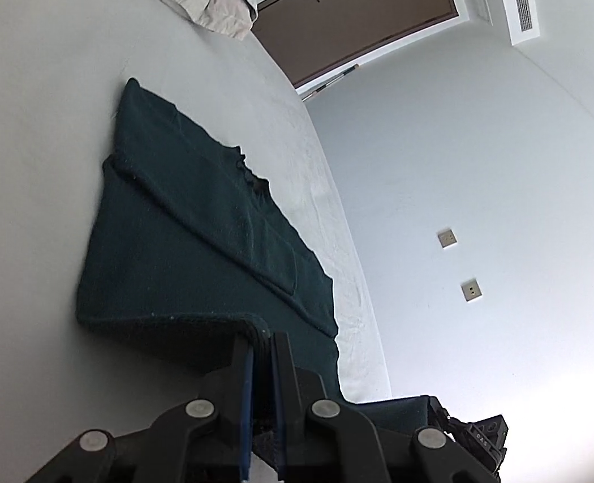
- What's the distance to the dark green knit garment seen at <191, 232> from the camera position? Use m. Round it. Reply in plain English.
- The camera sees the dark green knit garment seen at <191, 232> at a depth of 0.4m.
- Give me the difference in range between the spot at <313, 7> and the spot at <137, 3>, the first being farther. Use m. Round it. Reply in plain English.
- The spot at <313, 7> is more remote from the camera than the spot at <137, 3> by 2.1m.
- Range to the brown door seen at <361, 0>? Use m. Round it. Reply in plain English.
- From the viewpoint of this photo, the brown door seen at <361, 0> is 2.5m away.
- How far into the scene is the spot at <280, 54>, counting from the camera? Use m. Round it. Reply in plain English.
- In camera coordinates, the spot at <280, 54> has a depth of 2.9m.
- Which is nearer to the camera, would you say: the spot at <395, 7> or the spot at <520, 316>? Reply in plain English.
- Of the spot at <395, 7> and the spot at <520, 316>, the lower depth value goes to the spot at <520, 316>.
